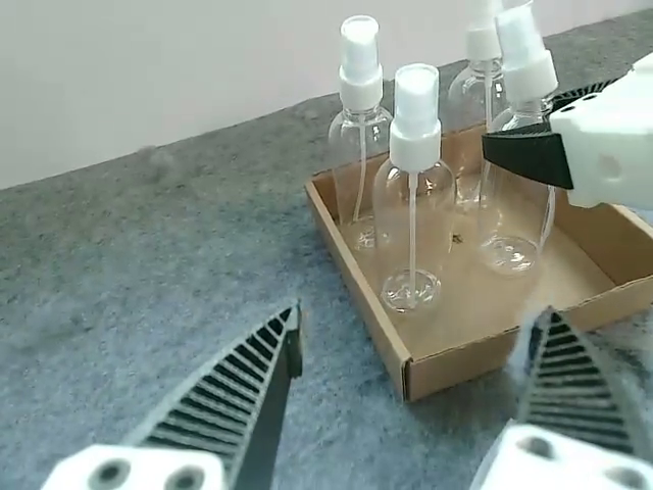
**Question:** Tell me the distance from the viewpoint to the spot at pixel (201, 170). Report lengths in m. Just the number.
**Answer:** 0.402

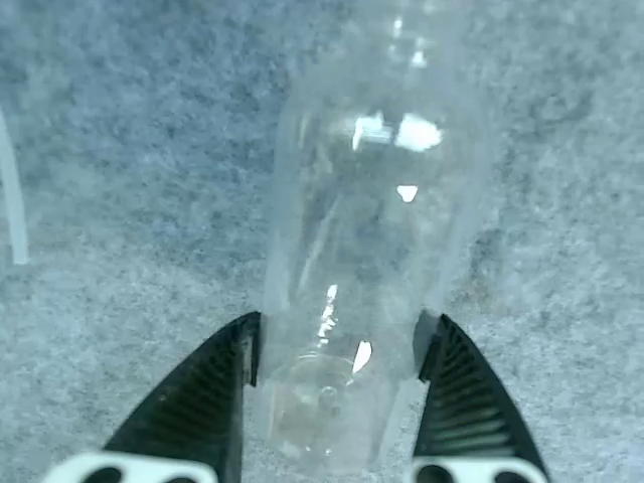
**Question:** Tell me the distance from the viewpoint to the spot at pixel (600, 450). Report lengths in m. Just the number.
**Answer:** 0.162

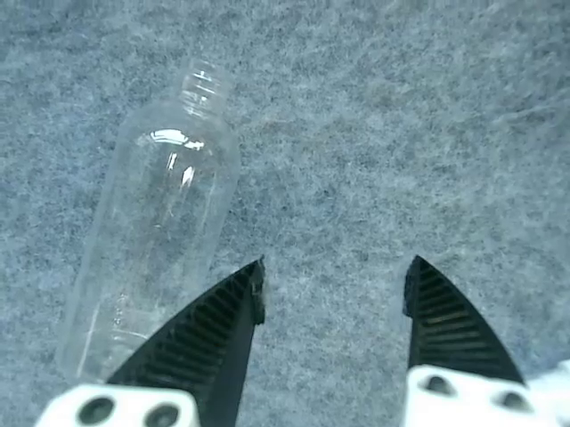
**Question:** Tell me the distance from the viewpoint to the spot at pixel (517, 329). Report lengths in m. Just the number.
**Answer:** 0.147

